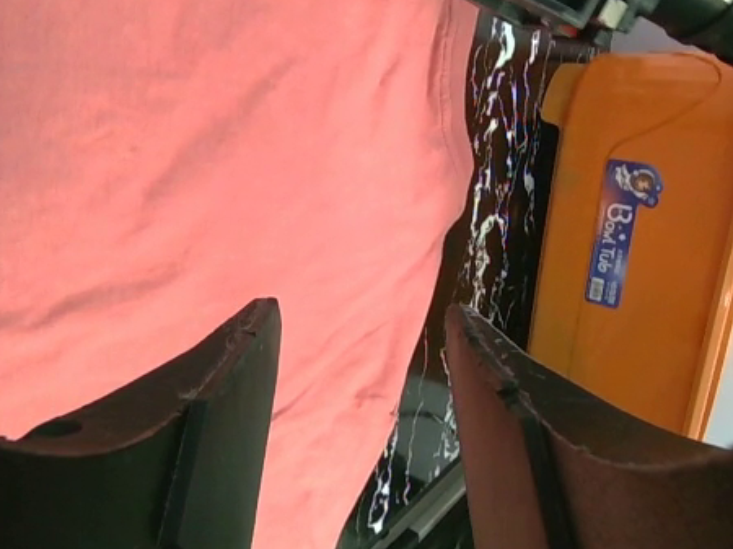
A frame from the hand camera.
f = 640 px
What's the camera's distance to pixel <727, 386>?
=> Roughly 70.7 centimeters.
How far away does pixel <657, 103> sit from the point where this was shot?
=> Depth: 47.0 centimeters.
Does pixel <500, 77> appear closer to the camera than pixel <210, 7> in this picture?
=> no
How far is pixel <56, 456> from me, looking through this camera?
=> The camera is 4.7 centimeters from pixel <56, 456>.
Compute the depth of pixel <595, 61> in camera coordinates.
=> It's 51.9 centimeters away.
I'd like the distance from the camera to pixel <85, 191>.
=> That's 21.1 centimeters.
